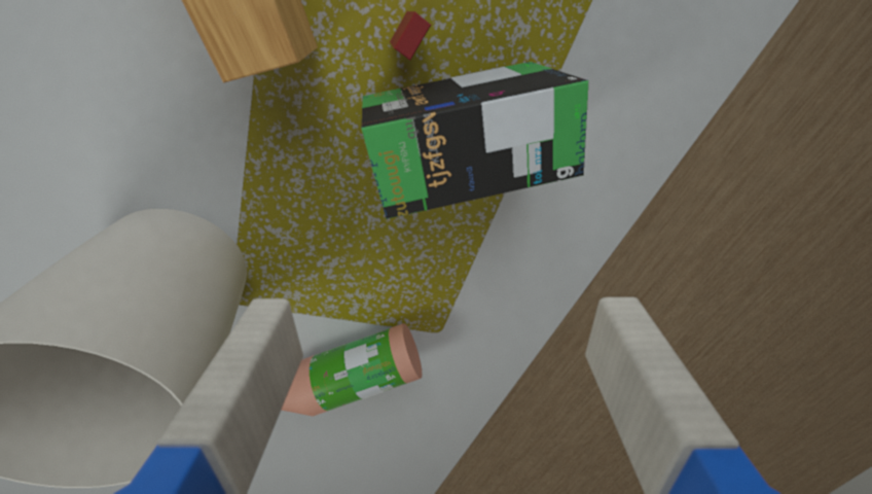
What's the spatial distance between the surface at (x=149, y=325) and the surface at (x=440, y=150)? Approximately 7.8 in
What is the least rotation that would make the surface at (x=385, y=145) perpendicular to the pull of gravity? Approximately 0°
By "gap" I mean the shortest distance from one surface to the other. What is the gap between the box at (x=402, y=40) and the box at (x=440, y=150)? Approximately 1.0 in
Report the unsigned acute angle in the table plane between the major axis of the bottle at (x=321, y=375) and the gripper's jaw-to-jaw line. Approximately 17°
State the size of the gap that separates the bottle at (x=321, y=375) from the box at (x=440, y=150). Approximately 6.5 in
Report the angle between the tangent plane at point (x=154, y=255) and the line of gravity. Approximately 3°
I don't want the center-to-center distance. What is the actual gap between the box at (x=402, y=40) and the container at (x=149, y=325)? Approximately 8.2 in
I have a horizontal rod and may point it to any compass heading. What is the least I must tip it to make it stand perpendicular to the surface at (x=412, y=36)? Approximately 90°
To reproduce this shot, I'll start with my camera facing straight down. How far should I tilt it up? Approximately 33°
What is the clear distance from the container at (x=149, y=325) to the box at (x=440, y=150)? Approximately 5.6 in
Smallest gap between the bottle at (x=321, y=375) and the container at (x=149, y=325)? Approximately 3.4 in
